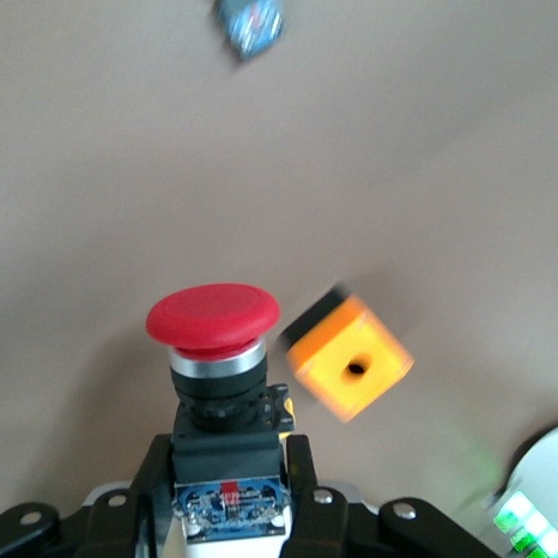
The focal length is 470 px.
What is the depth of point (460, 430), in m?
0.539
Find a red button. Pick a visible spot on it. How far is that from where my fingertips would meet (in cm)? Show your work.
Where the fingertips would meet: pixel (230, 458), depth ≈ 16.4 cm
Red button: pixel (212, 322), depth ≈ 13.1 cm
Forward = object depth - fingertip depth = 13.1 - 16.4 = -3.3 cm
Right of the fingertips ≈ -0.3 cm
Down from the fingertips ≈ -5.0 cm
Total distance = √(forward² + right² + down²) = √((-3.3)² + (-0.3)² + (-5.0)²) = 6.0 cm
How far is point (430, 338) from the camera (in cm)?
47.7
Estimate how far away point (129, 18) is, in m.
0.316
